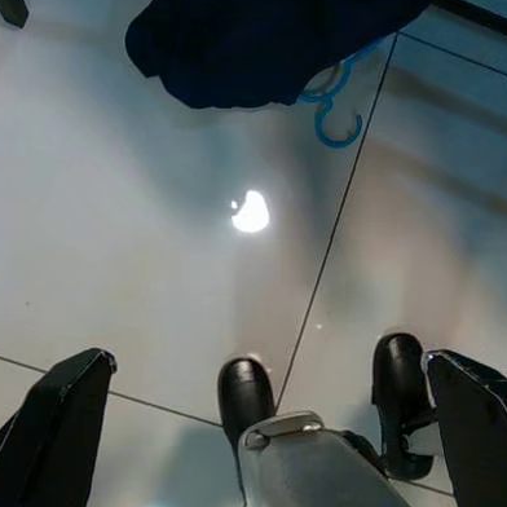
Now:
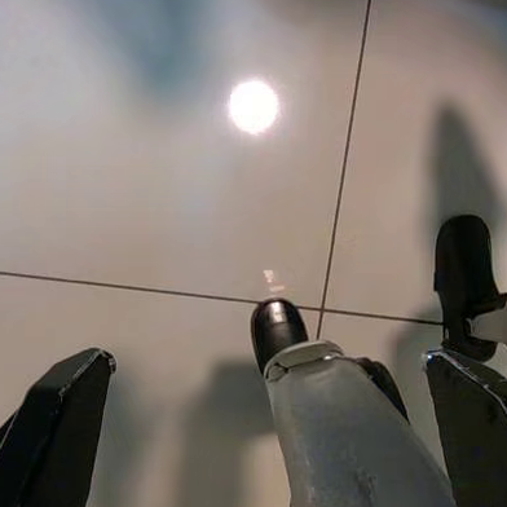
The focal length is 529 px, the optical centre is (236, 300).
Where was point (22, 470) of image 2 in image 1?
on the gripper
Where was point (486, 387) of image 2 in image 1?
on the gripper
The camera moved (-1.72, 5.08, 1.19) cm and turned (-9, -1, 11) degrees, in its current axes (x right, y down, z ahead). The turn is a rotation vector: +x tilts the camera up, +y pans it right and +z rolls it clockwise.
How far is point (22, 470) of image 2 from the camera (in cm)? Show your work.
In image 1: it moves with the camera, so can't triangulate
Estimated depth ≈ 7.3 cm
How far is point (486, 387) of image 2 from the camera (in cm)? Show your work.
In image 1: it moves with the camera, so can't triangulate
Estimated depth ≈ 9.1 cm
